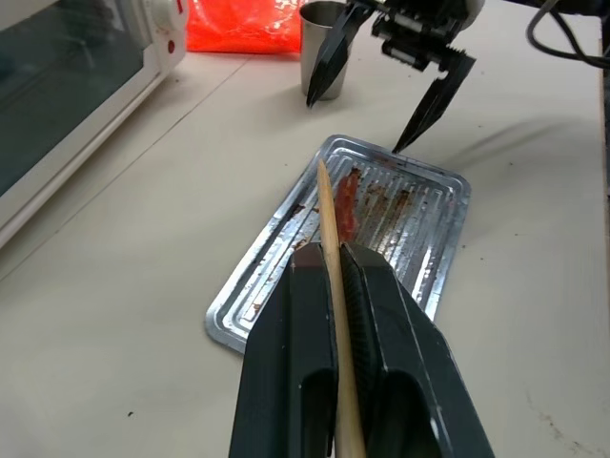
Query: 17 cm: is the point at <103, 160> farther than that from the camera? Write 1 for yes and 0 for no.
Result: 1
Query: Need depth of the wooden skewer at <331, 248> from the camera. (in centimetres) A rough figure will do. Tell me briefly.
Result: I'd say 10 cm.
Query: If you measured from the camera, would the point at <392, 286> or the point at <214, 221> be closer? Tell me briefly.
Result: The point at <392, 286>.
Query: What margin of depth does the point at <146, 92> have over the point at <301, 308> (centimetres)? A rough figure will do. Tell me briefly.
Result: I'd say 29 cm.
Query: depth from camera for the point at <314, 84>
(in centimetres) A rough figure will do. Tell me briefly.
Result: Maybe 30 cm.
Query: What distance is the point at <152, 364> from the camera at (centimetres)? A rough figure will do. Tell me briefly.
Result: It's roughly 24 cm from the lens.
